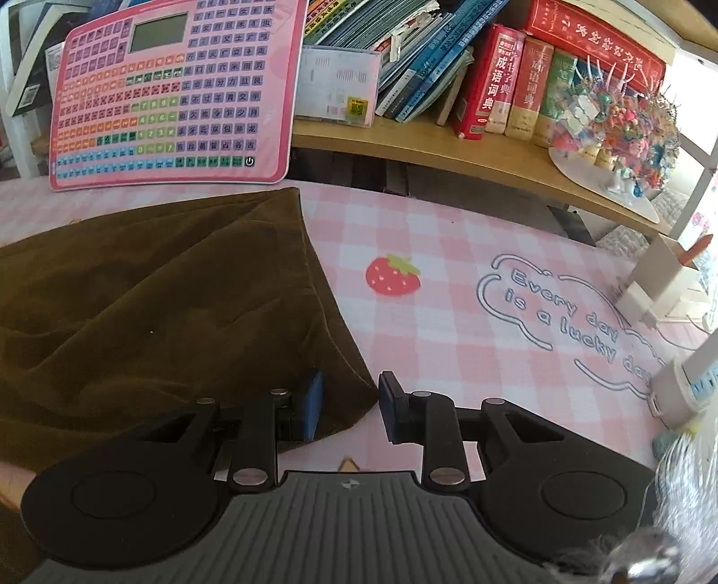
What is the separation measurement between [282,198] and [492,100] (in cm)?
24.5

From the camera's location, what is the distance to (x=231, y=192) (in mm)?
278

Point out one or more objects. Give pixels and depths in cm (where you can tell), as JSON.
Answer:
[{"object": "power strip", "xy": [681, 387]}, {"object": "tablecloth", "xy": [448, 315], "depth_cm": 20.8}]

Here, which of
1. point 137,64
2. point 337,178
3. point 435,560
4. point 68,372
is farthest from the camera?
point 337,178

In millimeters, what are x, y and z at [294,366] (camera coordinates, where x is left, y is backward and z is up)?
(24, -149, -30)

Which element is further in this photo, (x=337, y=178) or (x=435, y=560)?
(x=337, y=178)

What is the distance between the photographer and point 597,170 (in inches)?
11.36

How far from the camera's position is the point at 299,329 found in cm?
15.9

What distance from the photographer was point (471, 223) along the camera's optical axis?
0.28m

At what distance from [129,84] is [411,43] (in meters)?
0.29

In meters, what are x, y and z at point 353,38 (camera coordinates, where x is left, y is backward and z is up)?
(-0.006, -0.261, 0.260)

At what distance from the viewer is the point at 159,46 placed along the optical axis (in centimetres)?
22.3

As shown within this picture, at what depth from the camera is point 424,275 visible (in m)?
0.23

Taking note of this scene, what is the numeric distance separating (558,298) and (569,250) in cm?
8.2

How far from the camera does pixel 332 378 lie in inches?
5.68

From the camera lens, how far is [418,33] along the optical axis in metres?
0.25

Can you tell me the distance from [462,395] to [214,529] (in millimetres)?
156

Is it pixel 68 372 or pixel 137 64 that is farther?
pixel 137 64
